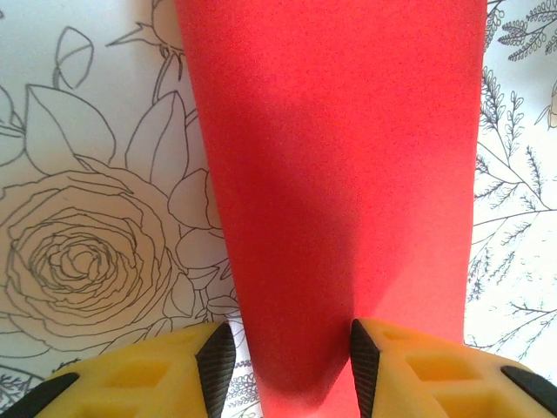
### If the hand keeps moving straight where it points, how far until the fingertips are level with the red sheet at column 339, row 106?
17 millimeters

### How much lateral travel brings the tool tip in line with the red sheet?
12 millimeters to the right

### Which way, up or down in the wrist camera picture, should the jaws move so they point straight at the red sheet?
Up

